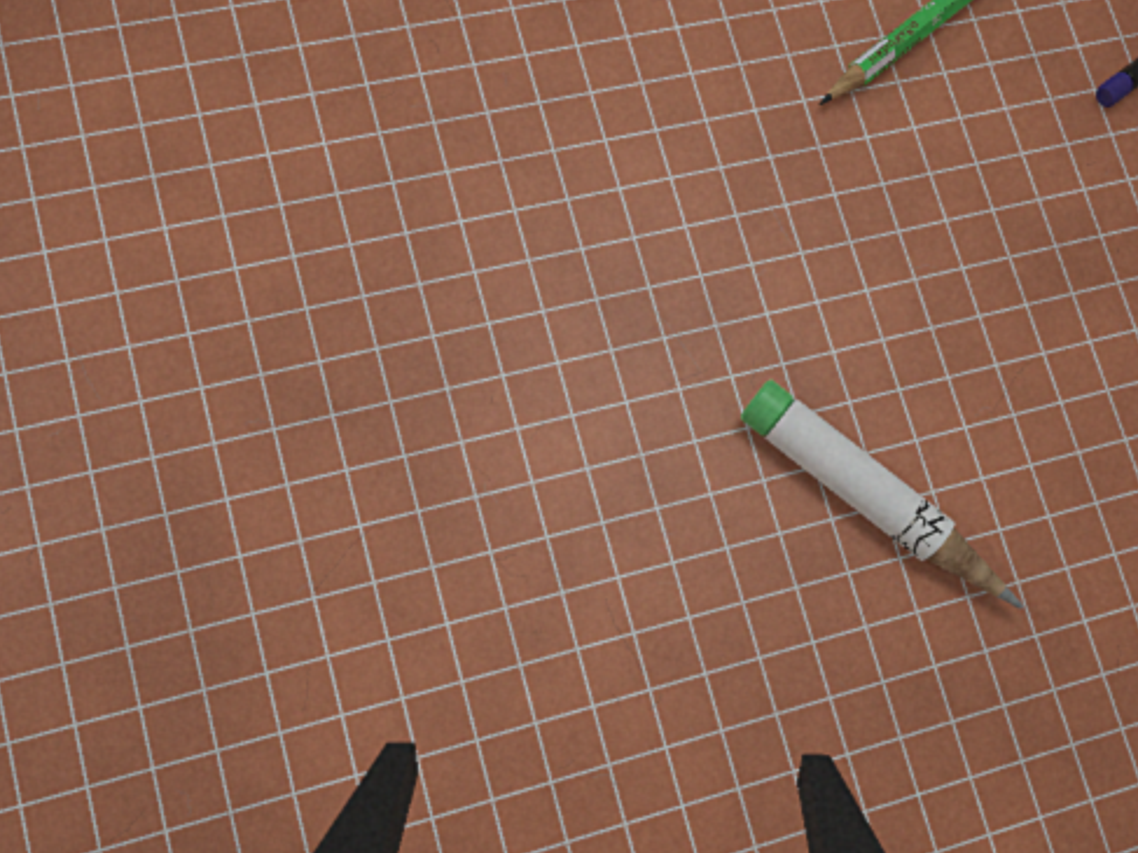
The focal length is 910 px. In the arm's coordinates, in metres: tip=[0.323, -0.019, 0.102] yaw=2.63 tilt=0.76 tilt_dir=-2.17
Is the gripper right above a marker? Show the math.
Marker: pixel (868, 487)
Spot straight below the gripper: (583, 732)
Gap right in the image ≈ 0.072 m
Gap up in the image ≈ 0.066 m
Image right, in the arm's axes = (cos(yaw), sin(yaw)) = (cos(2.63), sin(2.63)) = (-0.872, 0.490)
Image up, in the arm's axes = (-sin(yaw), cos(yaw)) = (-0.490, -0.872)
Move = gap right * image right + gap up * image up = 0.072 * (-0.872, 0.490) + 0.066 * (-0.490, -0.872) = (-0.095, -0.022) m
Target = tip + move = (0.323, -0.019) + (-0.095, -0.022) = (0.228, -0.041) m
Length of the move = sqrt((-0.095)^2 + (-0.022)^2) = 0.098 m
Lined up (within 0.02 m)? 0.098 >= 0.02, so no
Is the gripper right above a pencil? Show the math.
Pencil: pixel (907, 36)
Spot straight below the gripper: (583, 732)
Gap right in the image ≈ 0.088 m
Gap up in the image ≈ 0.204 m
Image right, in the arm's axes = (cos(yaw), sin(yaw)) = (cos(2.63), sin(2.63)) = (-0.872, 0.490)
Image up, in the arm's axes = (-sin(yaw), cos(yaw)) = (-0.490, -0.872)
Move = gap right * image right + gap up * image up = 0.088 * (-0.872, 0.490) + 0.204 * (-0.490, -0.872) = (-0.177, -0.135) m
Target = tip + move = (0.323, -0.019) + (-0.177, -0.135) = (0.146, -0.154) m
Length of the move = sqrt((-0.177)^2 + (-0.135)^2) = 0.223 m
Lined up (within 0.02 m)? 0.223 >= 0.02, so no
